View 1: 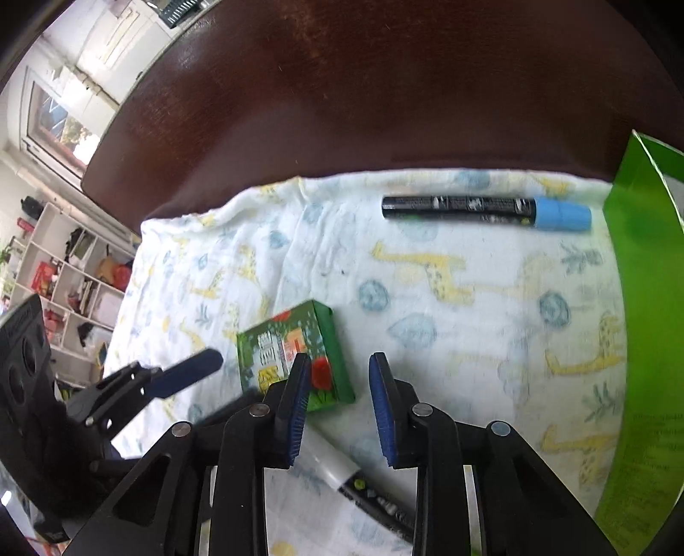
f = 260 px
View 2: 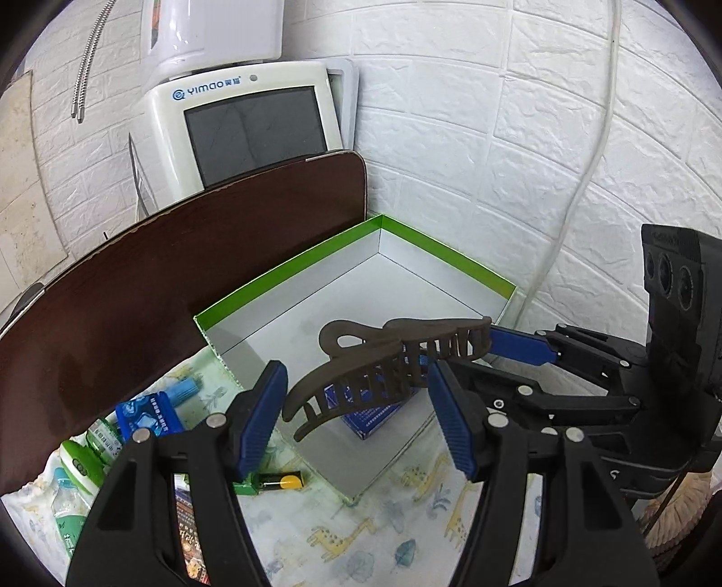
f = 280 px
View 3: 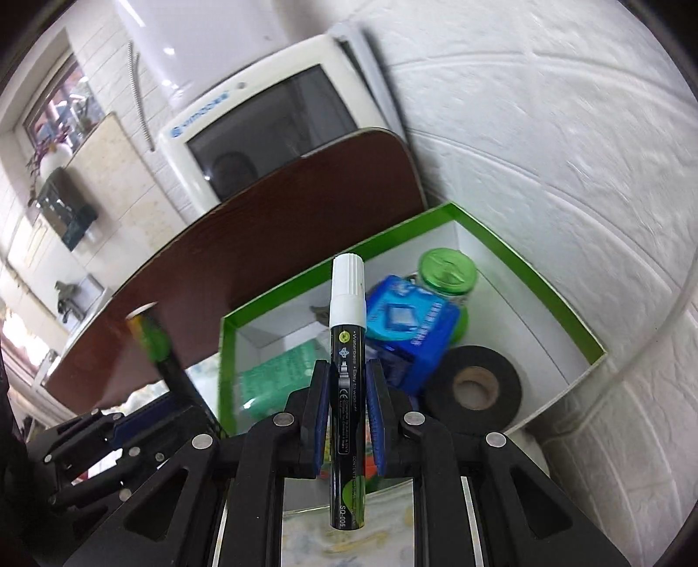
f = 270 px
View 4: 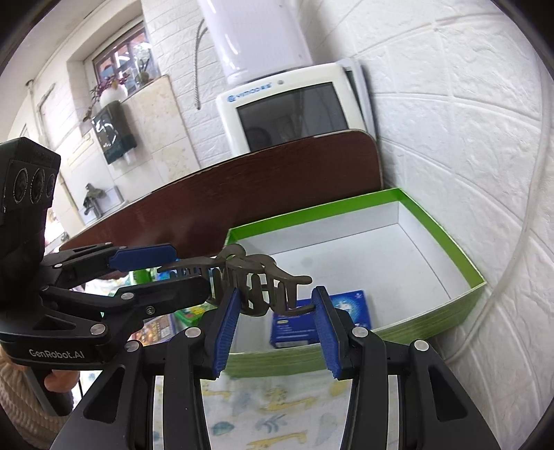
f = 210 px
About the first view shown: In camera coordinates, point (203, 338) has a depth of 20.5 cm.
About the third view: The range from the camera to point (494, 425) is 16.0 cm.
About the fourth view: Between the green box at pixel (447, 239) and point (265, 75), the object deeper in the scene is point (265, 75).
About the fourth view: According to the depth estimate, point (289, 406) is 15.8 cm from the camera.
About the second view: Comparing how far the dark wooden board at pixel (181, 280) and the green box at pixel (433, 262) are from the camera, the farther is the green box.
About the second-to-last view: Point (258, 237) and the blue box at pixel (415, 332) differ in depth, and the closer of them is the blue box at pixel (415, 332).
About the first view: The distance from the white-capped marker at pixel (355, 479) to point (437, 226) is 15.0 cm.
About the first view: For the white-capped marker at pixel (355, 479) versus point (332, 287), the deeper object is point (332, 287).
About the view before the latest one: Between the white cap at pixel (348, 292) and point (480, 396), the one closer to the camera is the white cap at pixel (348, 292).
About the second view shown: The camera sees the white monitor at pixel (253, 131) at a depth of 22.9 cm.
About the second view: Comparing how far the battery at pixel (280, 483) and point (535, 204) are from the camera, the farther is point (535, 204).
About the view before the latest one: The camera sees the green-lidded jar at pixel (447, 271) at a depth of 19.4 cm.
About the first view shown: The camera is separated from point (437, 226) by 15.3 cm.
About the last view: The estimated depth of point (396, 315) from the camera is 20.3 cm.
